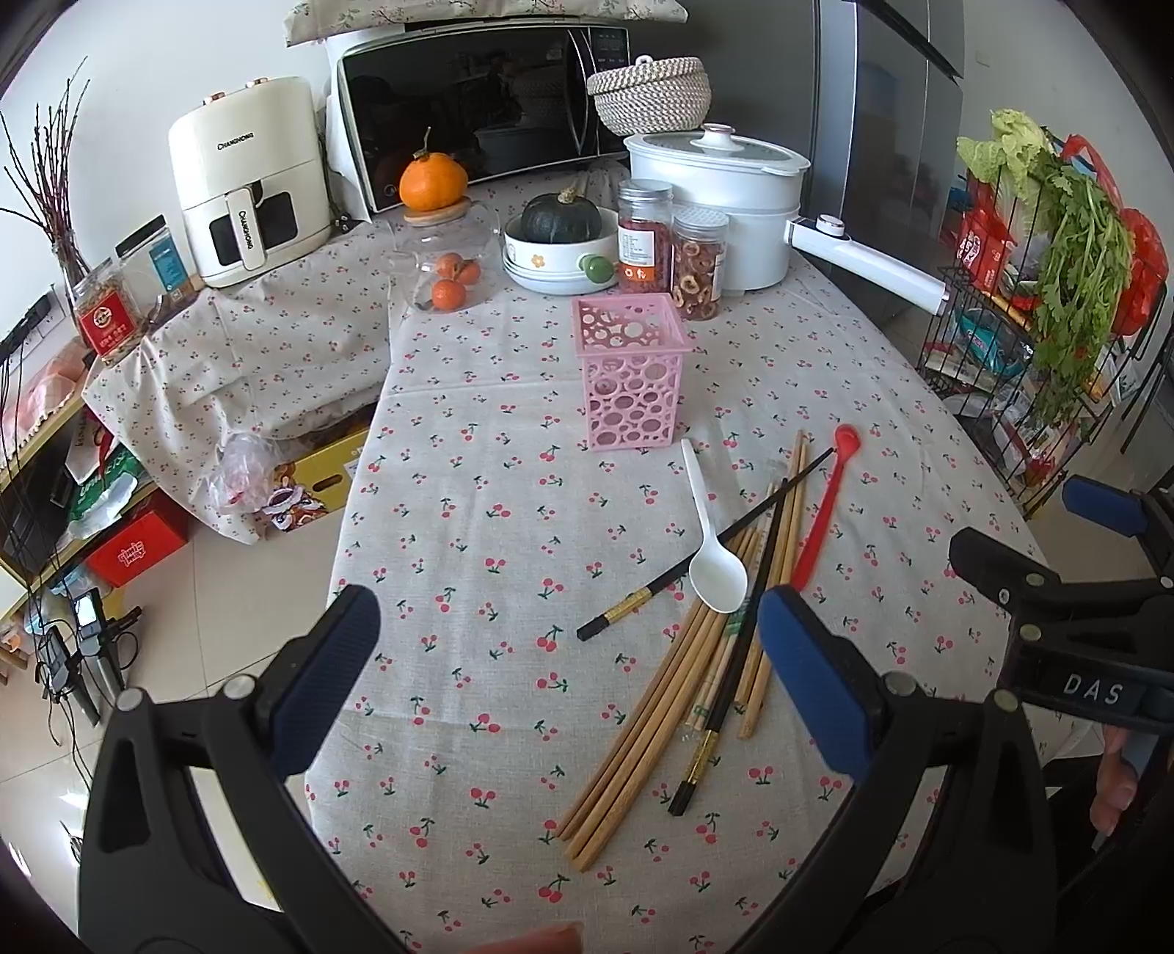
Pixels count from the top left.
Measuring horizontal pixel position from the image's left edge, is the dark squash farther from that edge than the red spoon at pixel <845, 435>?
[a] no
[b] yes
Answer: a
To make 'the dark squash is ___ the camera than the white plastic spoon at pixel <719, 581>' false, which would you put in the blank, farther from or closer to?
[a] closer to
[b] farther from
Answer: a
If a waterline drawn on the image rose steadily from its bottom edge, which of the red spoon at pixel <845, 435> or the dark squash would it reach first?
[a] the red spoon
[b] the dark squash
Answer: a
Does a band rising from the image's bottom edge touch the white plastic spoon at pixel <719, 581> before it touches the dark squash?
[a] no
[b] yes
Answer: b
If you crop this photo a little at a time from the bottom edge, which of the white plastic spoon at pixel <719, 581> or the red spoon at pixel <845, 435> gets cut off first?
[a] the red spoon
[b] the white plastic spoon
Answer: b
